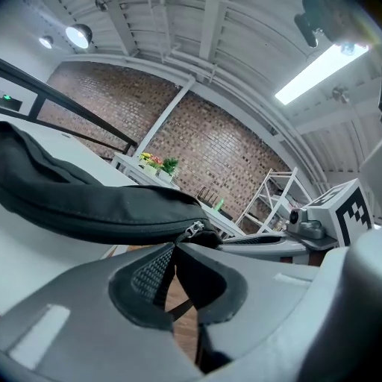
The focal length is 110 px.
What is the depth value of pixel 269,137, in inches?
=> 74.7 in
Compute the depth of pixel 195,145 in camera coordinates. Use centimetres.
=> 182.3 cm
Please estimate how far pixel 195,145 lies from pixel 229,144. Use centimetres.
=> 60.6 cm
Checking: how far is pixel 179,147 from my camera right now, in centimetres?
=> 180.7 cm
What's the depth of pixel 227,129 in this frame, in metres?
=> 1.826 m
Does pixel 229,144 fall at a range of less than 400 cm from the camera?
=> Yes
